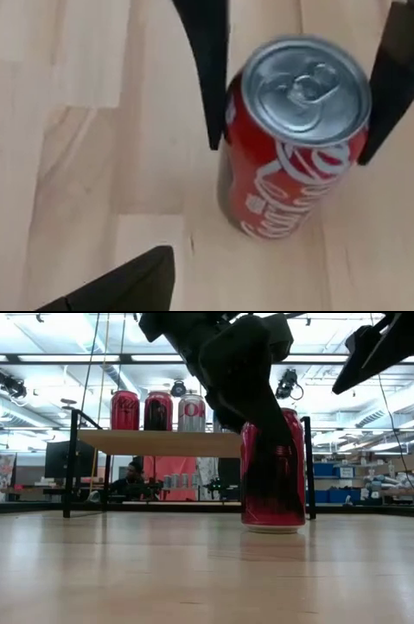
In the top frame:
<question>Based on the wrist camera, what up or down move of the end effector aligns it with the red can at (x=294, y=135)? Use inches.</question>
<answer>0.7 up</answer>
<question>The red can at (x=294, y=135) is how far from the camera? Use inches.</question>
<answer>6.3</answer>
